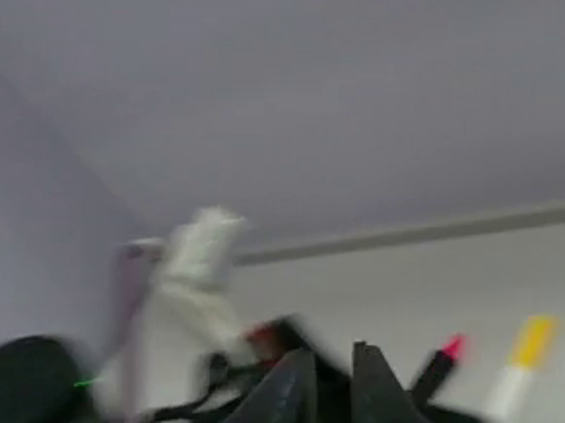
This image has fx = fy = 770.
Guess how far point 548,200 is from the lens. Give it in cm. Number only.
78.7
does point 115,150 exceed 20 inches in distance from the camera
Yes.
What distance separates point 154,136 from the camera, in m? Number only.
0.973
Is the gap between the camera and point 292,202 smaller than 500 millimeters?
No.
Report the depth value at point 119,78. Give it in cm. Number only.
92.1
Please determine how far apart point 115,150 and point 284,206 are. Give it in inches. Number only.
9.2
